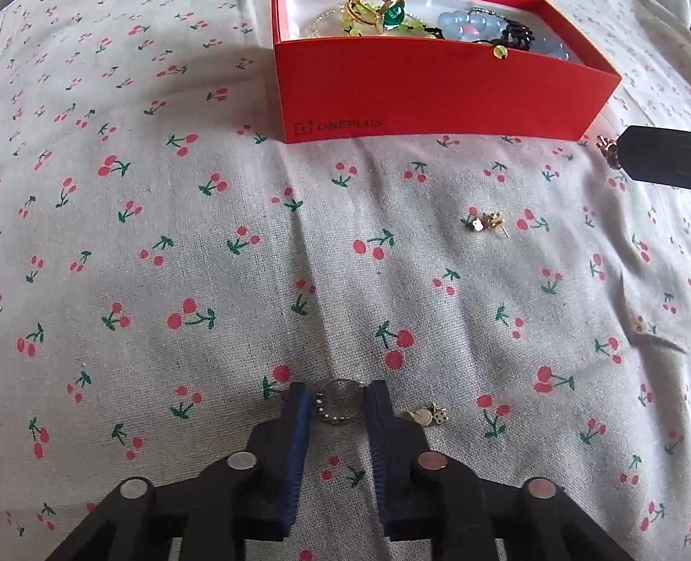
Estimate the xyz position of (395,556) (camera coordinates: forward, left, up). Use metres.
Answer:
(0.092, -0.017, -0.092)

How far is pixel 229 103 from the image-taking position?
0.162 meters

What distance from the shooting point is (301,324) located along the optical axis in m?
0.126

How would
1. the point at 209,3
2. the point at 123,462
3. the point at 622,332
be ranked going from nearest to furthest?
the point at 123,462, the point at 622,332, the point at 209,3

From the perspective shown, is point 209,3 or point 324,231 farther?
point 209,3

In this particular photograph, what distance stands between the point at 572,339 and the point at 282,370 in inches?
4.71

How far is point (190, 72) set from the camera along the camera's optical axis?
16.9 cm

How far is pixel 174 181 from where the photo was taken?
0.139m

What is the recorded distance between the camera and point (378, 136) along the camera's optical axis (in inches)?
6.53

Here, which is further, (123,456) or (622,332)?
(622,332)

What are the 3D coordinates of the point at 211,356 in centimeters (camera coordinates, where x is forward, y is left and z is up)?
(11.9, 4.8, -2.7)

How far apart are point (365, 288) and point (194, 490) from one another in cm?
9.2

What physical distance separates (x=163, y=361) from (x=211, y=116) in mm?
119

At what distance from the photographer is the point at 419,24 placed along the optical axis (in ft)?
0.494

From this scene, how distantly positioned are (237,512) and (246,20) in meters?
0.268

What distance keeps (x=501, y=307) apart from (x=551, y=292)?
0.091 ft

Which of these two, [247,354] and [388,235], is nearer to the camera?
[247,354]

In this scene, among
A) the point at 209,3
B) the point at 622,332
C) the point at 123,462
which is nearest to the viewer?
the point at 123,462

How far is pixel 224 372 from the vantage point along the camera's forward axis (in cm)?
11.7

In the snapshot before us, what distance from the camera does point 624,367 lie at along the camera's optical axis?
0.396ft

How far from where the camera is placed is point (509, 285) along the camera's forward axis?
13.9 centimetres

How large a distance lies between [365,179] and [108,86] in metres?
0.179

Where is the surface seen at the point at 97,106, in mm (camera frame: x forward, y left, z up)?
(157, 148, 107)
